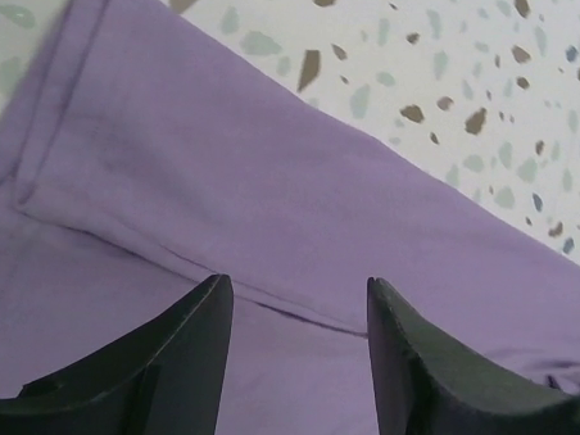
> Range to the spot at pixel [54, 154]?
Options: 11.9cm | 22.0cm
22.0cm
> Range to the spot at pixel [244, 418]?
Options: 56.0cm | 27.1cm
27.1cm
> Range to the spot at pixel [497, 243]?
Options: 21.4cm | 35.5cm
35.5cm
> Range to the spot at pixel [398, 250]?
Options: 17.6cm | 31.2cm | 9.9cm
31.2cm
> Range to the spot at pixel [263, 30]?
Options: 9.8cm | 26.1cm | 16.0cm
26.1cm
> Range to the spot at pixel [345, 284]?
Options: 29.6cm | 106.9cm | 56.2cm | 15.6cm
29.6cm
